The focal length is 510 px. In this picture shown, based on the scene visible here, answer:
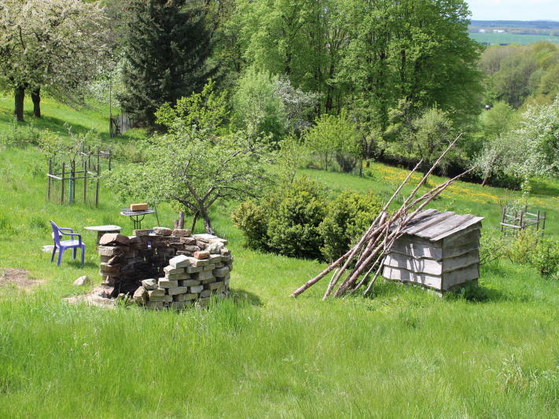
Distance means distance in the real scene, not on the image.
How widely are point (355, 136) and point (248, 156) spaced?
22.7 metres

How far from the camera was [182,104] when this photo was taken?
23.1 m

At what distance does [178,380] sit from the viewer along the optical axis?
16.1 ft

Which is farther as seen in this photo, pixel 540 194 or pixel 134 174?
pixel 540 194

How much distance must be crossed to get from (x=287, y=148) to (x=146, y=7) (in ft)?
56.5

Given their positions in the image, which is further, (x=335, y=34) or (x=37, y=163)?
(x=335, y=34)

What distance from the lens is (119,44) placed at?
147 feet

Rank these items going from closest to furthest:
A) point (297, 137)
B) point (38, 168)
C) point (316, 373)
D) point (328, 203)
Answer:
point (316, 373)
point (328, 203)
point (38, 168)
point (297, 137)

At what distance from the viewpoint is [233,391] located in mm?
4822

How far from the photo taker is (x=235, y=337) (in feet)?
19.7

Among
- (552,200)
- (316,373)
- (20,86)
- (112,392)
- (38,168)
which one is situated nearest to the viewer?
(112,392)

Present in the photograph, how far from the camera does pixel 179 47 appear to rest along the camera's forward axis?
3596cm

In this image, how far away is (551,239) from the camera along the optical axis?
13.9m

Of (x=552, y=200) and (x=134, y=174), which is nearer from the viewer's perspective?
(x=134, y=174)

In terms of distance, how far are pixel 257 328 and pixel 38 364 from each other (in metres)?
2.53

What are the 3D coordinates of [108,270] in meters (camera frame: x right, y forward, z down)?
(-3.26, 9.74, 1.16)

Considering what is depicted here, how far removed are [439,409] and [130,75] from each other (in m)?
35.3

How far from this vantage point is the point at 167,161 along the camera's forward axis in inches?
613

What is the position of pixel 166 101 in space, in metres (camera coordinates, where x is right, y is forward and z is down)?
(-7.81, 35.07, -7.49)

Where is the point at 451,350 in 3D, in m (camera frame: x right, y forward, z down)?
(2.18, 6.35, 1.78)

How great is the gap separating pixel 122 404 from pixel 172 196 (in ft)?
37.0

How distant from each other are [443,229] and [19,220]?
37.5ft

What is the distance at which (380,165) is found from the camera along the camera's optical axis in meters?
44.2
